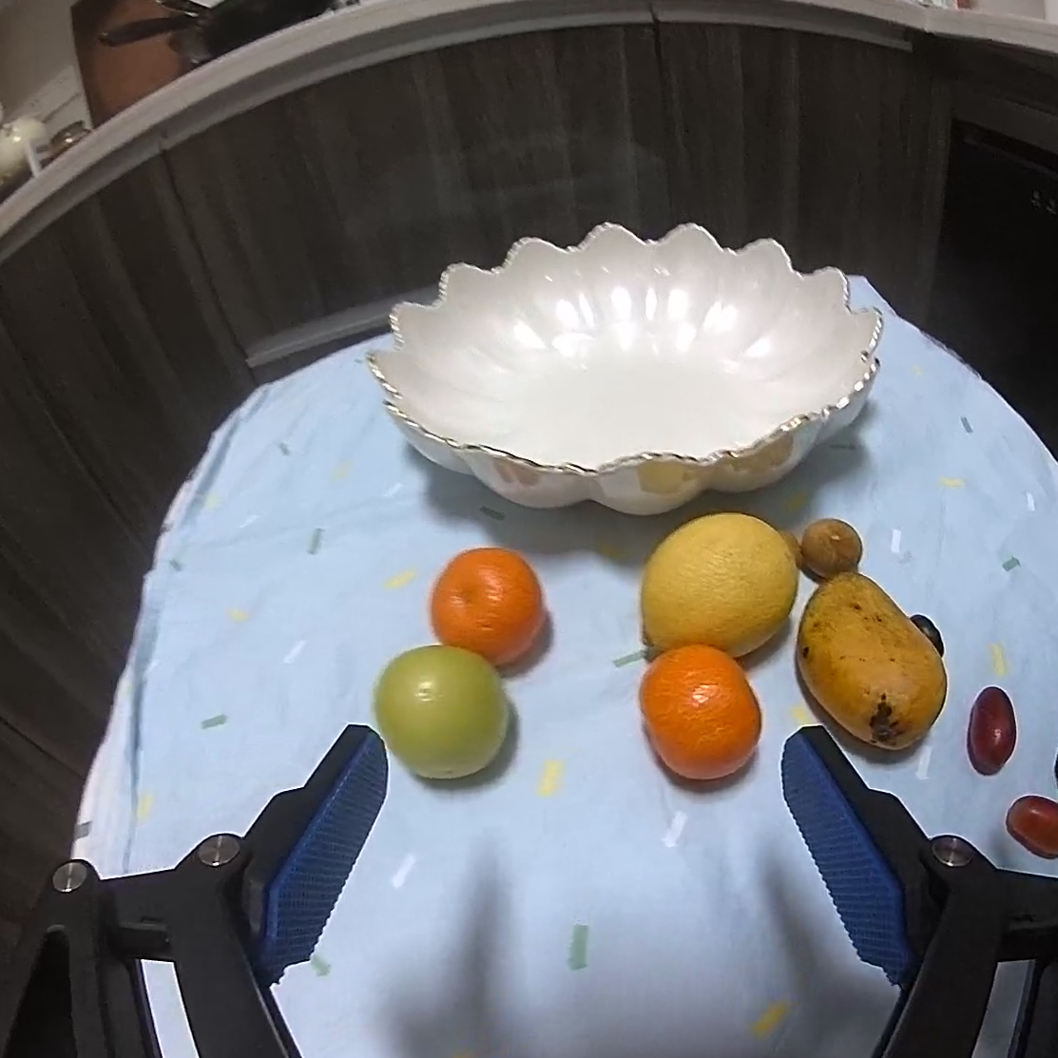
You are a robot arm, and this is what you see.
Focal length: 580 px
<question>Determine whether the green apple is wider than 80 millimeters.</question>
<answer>no</answer>
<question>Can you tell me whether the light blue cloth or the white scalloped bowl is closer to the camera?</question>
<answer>I'd say the light blue cloth.</answer>
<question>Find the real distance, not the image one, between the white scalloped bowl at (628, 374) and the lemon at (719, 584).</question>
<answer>approx 213 millimeters</answer>
